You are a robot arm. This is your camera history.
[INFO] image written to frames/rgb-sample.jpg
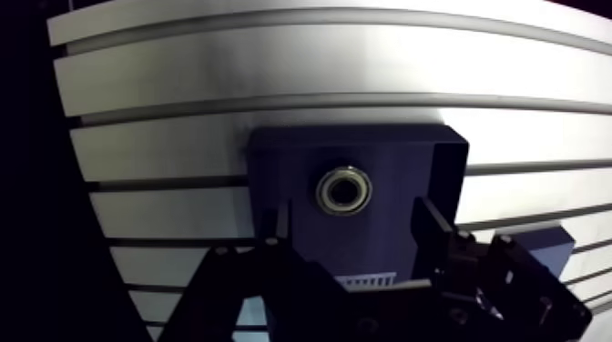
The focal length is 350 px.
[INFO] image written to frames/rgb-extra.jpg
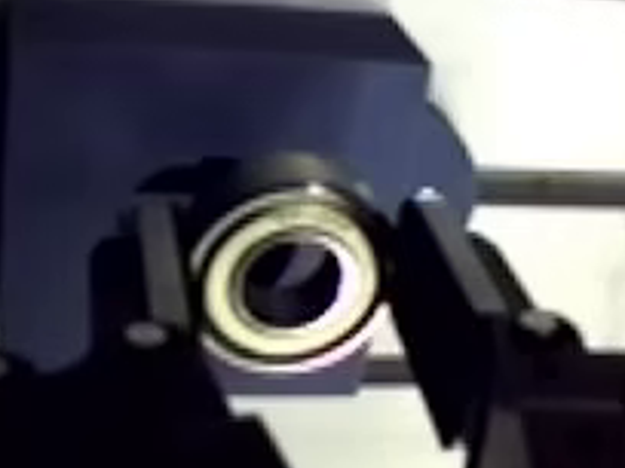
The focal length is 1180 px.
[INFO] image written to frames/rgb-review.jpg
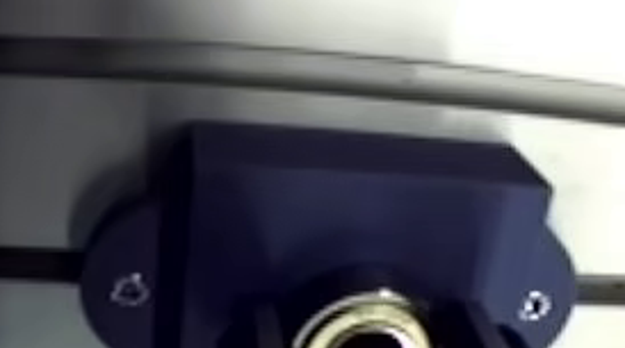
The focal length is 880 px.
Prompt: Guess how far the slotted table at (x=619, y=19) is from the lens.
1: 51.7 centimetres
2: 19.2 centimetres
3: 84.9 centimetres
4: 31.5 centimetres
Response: 2

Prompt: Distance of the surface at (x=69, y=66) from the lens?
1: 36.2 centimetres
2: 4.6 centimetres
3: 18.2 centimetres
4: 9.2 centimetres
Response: 3

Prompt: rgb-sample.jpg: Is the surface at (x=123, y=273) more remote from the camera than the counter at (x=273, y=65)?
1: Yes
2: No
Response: 1

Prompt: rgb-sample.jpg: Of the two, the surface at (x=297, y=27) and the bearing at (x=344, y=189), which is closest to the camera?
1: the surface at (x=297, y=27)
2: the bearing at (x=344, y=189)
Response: 1

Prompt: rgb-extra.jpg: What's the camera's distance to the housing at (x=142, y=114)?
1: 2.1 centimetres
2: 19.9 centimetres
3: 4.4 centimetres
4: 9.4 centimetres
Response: 2

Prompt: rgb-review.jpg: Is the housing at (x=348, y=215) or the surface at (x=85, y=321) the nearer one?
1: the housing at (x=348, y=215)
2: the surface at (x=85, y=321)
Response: 1

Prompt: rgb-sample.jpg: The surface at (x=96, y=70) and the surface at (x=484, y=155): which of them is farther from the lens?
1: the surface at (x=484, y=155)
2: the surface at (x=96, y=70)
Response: 1

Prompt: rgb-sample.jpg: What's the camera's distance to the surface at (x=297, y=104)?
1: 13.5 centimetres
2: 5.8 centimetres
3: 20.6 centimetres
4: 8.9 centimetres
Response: 3

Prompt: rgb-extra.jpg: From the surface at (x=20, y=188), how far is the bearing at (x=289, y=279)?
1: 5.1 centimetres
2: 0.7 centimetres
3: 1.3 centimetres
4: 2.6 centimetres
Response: 1

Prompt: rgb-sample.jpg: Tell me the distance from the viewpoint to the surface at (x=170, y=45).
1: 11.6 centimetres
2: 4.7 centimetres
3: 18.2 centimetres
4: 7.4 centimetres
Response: 3

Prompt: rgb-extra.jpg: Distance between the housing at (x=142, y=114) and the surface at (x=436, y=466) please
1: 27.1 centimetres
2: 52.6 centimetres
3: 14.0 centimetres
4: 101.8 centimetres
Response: 3

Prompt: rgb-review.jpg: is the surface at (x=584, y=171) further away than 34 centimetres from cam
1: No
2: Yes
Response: 1

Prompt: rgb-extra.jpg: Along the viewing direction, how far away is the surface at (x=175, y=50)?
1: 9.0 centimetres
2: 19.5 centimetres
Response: 2

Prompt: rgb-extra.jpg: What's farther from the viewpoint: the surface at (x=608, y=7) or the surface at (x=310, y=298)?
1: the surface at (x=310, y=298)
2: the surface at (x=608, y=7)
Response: 2

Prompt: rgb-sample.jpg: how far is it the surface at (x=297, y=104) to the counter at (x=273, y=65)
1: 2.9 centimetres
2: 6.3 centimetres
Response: 1

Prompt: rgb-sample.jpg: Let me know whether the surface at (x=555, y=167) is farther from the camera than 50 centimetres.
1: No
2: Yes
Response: 1

